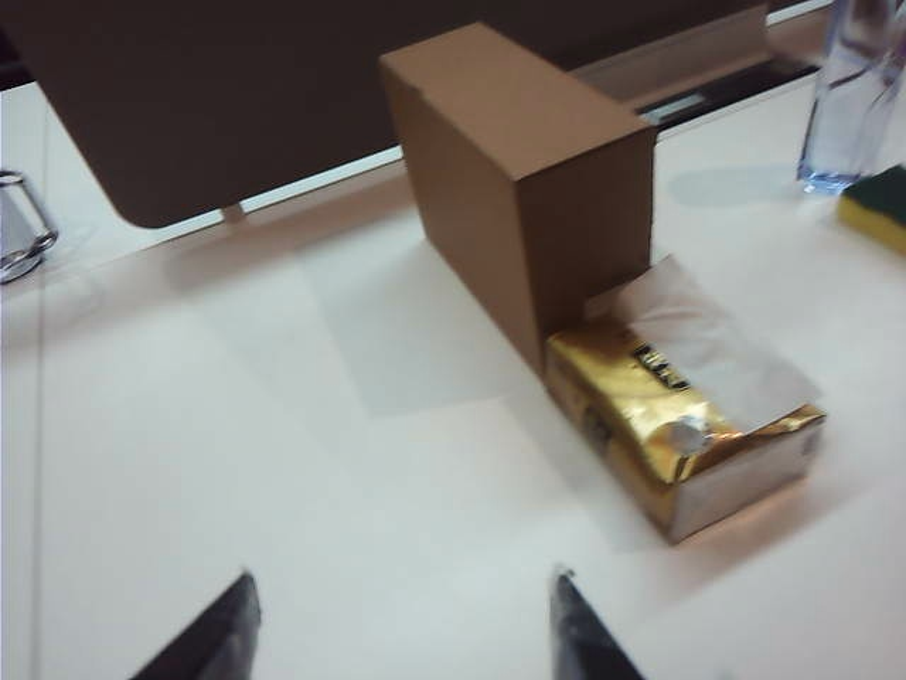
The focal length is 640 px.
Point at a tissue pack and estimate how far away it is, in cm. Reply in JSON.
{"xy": [694, 468], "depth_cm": 33.2}
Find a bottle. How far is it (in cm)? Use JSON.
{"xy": [857, 88], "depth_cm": 51.4}
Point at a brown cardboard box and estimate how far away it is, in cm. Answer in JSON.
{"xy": [530, 169], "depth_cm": 34.4}
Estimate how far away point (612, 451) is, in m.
0.38
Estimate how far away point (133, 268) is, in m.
0.67
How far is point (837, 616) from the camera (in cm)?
32.3
